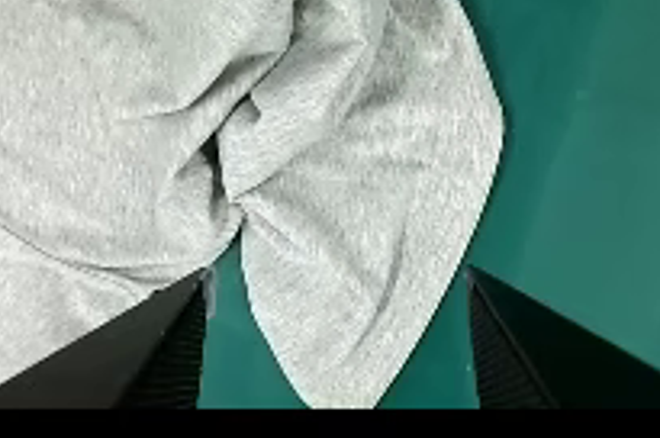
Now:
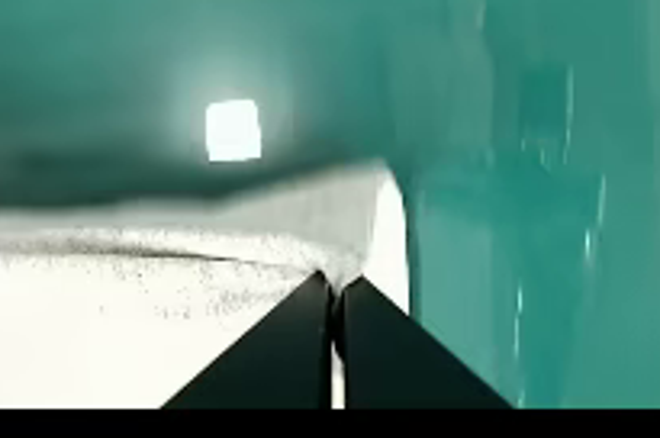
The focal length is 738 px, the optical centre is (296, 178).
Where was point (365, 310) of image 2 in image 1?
on the gripper
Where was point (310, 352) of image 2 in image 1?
on the gripper
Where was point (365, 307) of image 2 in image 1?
on the gripper
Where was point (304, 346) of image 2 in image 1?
on the gripper
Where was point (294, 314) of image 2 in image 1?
on the gripper
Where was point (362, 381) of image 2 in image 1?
on the gripper
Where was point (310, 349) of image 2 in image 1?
on the gripper
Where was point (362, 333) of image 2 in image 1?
on the gripper
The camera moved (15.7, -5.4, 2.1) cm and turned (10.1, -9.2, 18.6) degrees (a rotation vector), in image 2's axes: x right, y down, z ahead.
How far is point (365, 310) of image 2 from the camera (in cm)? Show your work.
Match in image 1: it moves with the camera, so can't triangulate
Depth by eye: about 14.4 cm
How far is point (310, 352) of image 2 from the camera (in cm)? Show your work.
Match in image 1: it moves with the camera, so can't triangulate
Depth by eye: about 12.1 cm
